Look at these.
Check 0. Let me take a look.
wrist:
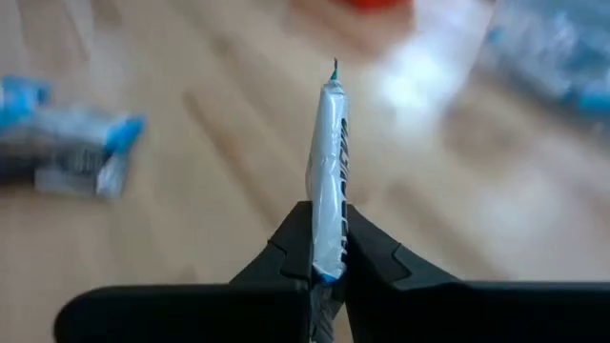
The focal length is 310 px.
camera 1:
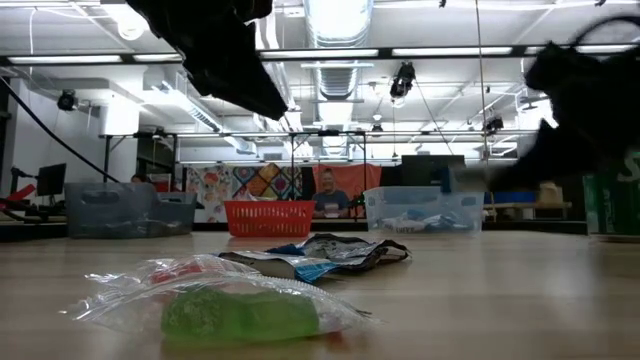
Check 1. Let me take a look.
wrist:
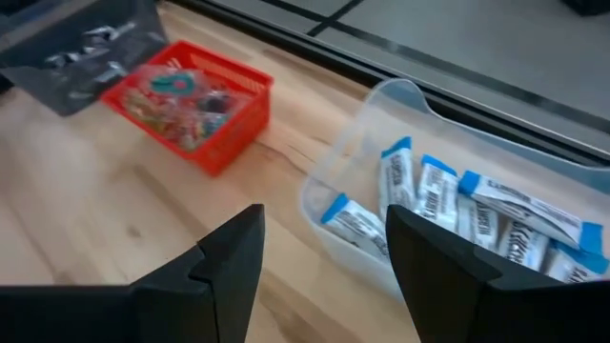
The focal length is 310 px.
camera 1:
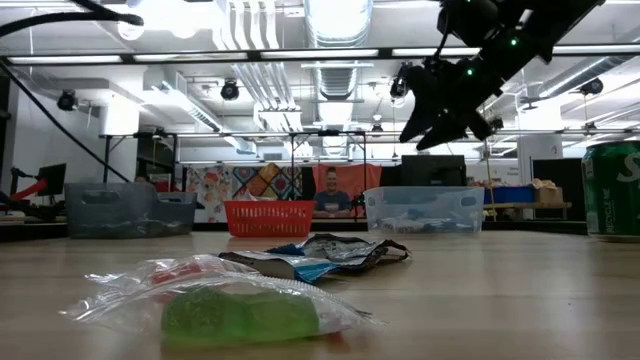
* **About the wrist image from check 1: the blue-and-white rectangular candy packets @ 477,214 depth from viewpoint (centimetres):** 23.0
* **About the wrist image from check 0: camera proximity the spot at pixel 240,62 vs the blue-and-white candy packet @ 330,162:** blue-and-white candy packet @ 330,162
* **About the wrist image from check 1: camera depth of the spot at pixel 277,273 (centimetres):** 24.8
